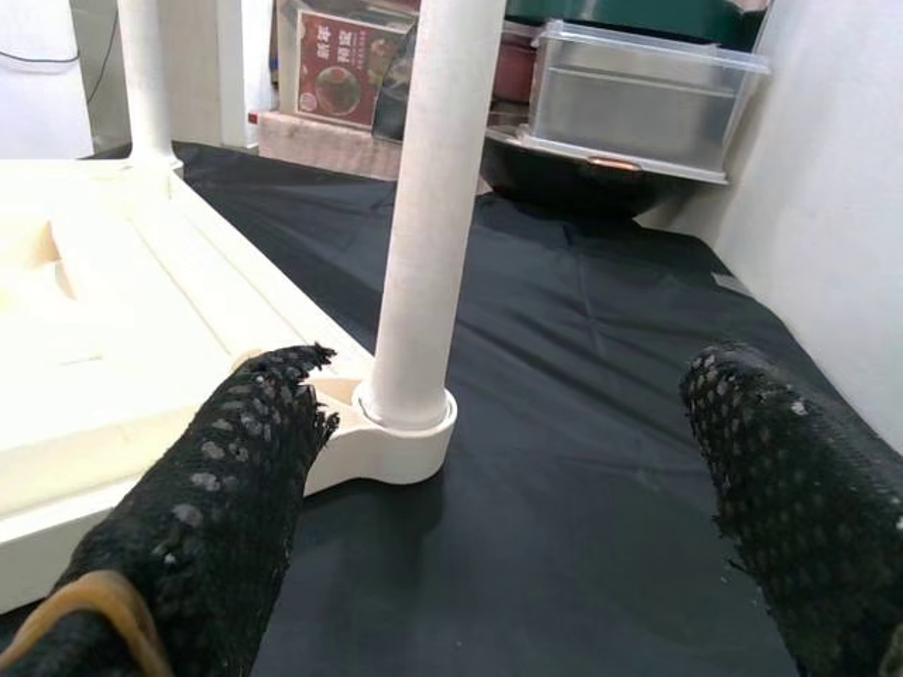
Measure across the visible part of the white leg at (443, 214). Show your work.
True size ≈ 3.2 cm
Endpoints: (395, 207), (471, 218)
Size in pixels = √((471 - 395)² + (218 - 207)²) = 77 px
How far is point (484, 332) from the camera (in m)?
0.466
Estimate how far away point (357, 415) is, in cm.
28.1
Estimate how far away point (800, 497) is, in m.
0.071
